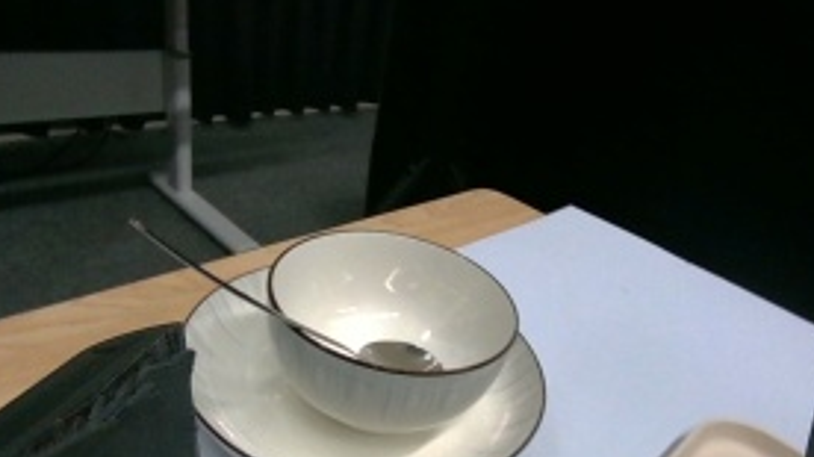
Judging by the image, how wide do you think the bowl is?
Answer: around 10.8 cm
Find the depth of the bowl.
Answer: around 33.3 cm
